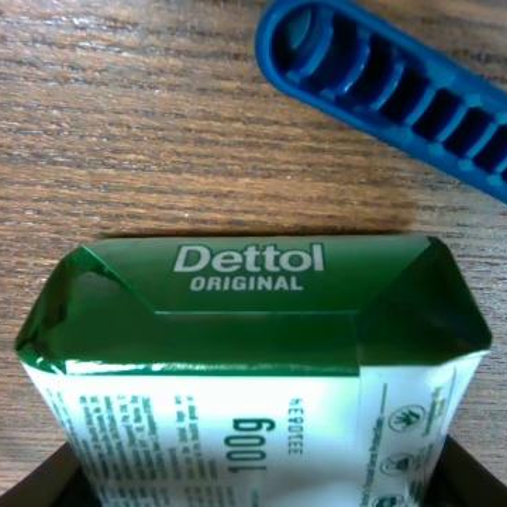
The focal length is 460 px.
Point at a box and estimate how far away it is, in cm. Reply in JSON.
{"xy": [252, 365], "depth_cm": 4.9}
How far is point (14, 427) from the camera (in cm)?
10.4
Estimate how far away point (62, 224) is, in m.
0.072
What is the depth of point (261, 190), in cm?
6.8
